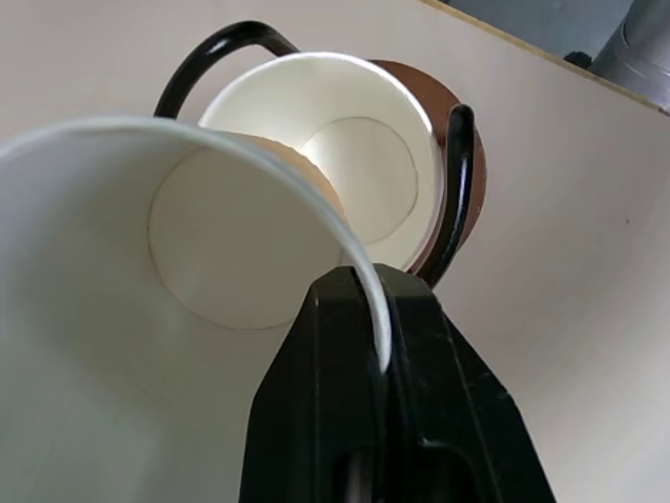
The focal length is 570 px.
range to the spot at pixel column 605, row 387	10.4 in
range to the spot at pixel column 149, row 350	4.9 in
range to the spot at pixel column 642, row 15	19.7 in
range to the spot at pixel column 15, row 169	2.8 in
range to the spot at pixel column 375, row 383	2.6 in
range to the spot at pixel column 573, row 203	10.1 in
